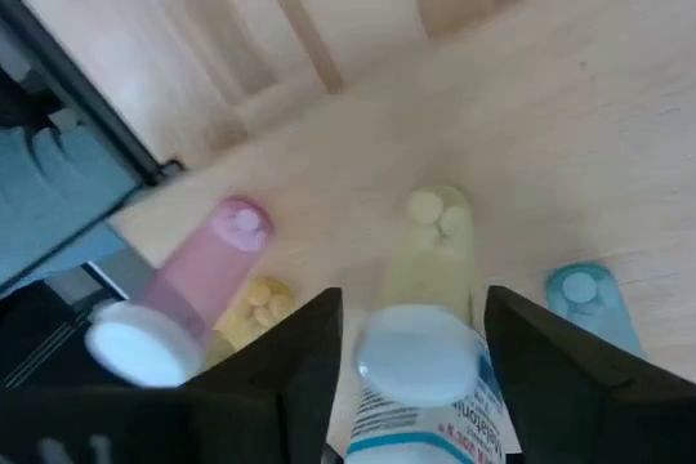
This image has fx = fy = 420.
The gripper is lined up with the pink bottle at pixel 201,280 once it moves 62 mm to the left and 1 mm up.
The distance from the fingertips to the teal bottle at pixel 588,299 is 60 mm.
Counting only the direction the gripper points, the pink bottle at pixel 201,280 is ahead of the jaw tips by 14 mm.
